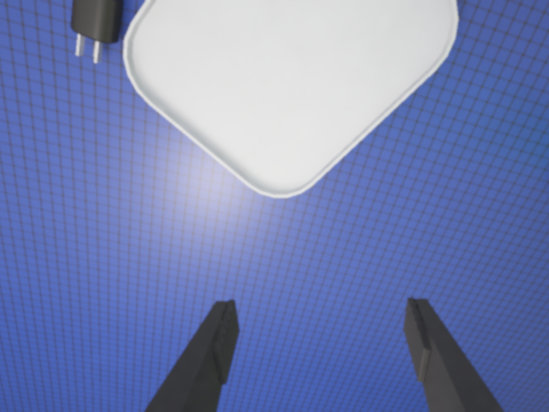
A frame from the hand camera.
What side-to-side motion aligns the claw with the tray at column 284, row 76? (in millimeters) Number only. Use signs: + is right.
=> -28
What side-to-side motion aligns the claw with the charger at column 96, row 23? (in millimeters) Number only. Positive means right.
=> -155
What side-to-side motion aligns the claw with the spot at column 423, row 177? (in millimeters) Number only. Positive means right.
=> +98
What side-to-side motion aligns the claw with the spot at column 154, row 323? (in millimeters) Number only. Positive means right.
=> -192
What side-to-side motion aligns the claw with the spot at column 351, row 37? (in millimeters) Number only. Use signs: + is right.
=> +25
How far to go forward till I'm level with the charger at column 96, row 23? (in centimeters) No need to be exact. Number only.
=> 17
